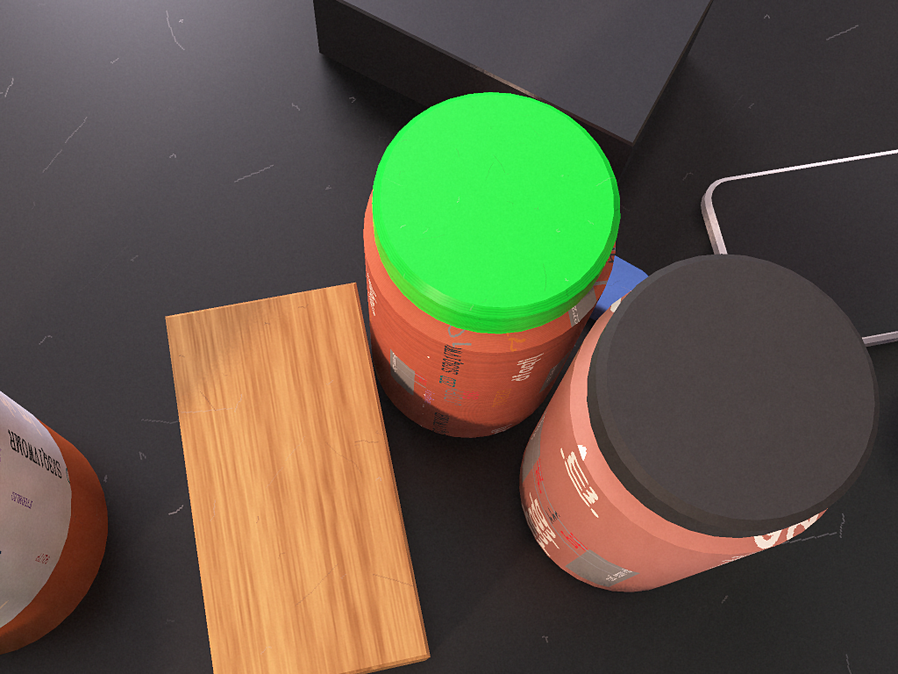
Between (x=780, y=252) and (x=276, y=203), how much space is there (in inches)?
7.15

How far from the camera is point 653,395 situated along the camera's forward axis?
0.726 feet

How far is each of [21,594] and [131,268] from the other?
126mm

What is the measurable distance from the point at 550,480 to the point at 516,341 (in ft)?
0.154

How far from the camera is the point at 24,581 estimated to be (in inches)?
10.77

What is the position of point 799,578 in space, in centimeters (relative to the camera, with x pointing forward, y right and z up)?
(33.9, 11.6, -8.0)

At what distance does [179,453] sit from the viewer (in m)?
0.342

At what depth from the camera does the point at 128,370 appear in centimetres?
35.0

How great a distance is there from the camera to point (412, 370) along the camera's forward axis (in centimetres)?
29.0

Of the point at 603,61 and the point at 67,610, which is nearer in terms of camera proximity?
the point at 67,610

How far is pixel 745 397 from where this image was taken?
22.2cm

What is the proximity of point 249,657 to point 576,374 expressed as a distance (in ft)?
0.383

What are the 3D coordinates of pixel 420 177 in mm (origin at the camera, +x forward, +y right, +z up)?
(246, -7, 38)

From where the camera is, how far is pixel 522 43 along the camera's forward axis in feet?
1.155

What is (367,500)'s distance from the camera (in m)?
0.287

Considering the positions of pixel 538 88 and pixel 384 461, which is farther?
pixel 538 88

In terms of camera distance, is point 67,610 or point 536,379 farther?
point 67,610

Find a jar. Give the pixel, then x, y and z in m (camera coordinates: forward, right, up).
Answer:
(485,258), at (0.240, 0.009, 0.018)
